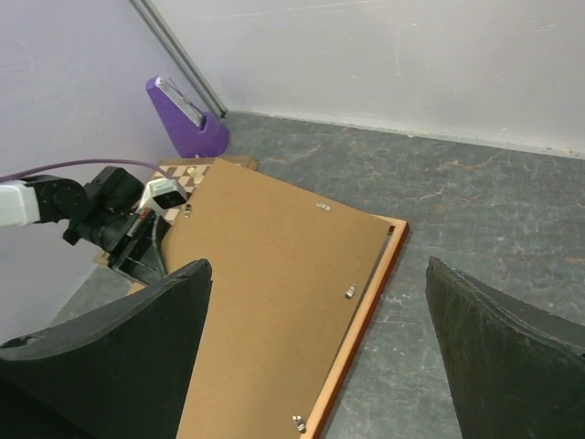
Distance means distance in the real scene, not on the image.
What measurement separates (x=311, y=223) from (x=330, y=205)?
4.1 cm

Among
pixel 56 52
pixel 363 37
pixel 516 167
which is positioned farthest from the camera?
pixel 56 52

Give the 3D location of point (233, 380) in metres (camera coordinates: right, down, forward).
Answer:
(-0.074, 0.205, 0.507)

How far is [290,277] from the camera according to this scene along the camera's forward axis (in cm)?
55.3

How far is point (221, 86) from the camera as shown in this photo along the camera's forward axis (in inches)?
38.76

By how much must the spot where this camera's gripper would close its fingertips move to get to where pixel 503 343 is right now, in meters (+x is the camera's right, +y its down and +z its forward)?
(0.037, 0.010, -0.066)

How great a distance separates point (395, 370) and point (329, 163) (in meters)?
0.407

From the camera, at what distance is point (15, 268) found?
83.2cm

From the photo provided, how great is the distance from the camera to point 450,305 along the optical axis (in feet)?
0.385

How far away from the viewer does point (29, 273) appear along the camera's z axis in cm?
85.3

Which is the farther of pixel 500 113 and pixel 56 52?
pixel 56 52

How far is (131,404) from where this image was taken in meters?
0.091

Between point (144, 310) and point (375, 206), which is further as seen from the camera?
point (375, 206)

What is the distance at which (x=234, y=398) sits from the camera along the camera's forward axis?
49.8 centimetres

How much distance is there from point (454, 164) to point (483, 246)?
162 millimetres

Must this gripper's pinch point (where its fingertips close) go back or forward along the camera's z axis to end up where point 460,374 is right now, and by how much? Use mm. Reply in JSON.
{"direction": "back", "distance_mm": 39}

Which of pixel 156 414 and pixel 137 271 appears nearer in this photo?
pixel 156 414

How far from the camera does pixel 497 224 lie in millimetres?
528

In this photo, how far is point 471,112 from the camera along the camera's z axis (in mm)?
610

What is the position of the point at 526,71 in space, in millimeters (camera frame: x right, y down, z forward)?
(316, -199, 507)

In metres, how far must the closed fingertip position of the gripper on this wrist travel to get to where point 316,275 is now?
0.407

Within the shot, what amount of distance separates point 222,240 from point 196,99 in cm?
56.8

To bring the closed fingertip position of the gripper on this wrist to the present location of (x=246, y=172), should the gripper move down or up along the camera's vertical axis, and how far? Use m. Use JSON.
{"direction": "up", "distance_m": 0.092}

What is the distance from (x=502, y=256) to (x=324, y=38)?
0.455 m

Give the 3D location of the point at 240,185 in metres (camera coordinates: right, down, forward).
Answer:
(-0.079, -0.053, 0.622)

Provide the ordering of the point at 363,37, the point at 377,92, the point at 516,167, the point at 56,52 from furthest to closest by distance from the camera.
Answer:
the point at 56,52
the point at 377,92
the point at 363,37
the point at 516,167

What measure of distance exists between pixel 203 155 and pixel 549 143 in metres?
0.699
